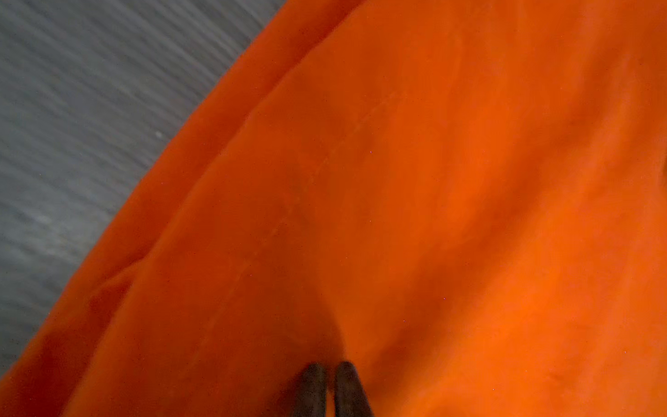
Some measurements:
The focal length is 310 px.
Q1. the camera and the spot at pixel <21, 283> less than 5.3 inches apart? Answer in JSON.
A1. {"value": true}

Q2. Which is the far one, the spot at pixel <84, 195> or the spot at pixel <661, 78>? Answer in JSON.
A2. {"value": "spot at pixel <661, 78>"}

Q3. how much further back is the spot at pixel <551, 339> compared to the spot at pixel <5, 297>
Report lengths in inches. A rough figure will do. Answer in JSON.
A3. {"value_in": 2}

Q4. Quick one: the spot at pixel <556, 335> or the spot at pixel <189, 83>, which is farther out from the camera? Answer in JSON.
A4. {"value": "spot at pixel <556, 335>"}

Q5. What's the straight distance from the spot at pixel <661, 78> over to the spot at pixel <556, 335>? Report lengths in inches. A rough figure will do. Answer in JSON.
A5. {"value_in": 4}

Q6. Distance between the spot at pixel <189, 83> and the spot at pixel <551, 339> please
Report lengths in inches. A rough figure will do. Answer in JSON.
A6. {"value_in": 6}

